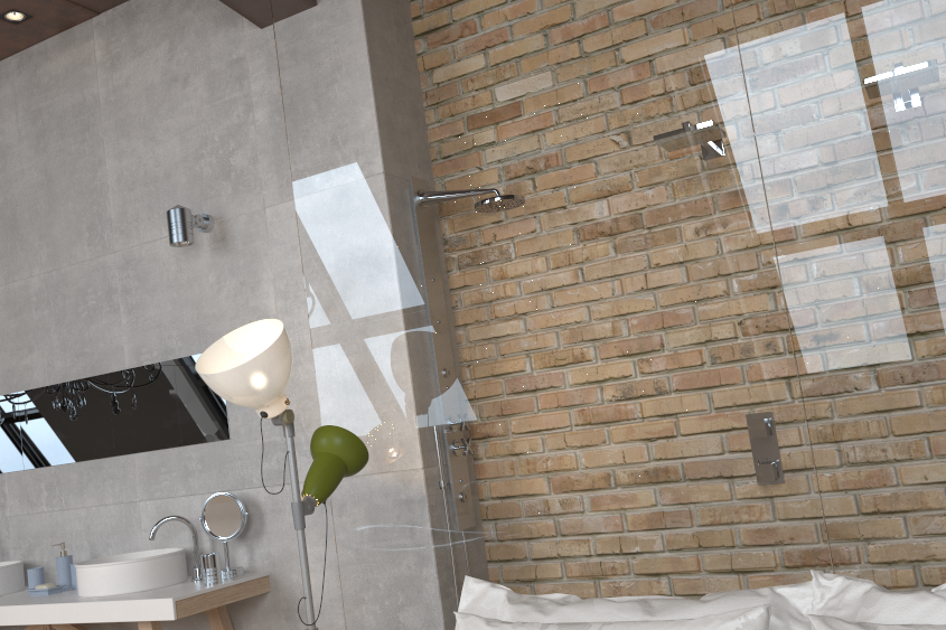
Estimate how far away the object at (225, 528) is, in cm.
398.8
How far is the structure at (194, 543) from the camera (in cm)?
407.7
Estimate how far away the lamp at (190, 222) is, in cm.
414.9
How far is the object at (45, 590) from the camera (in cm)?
423.8
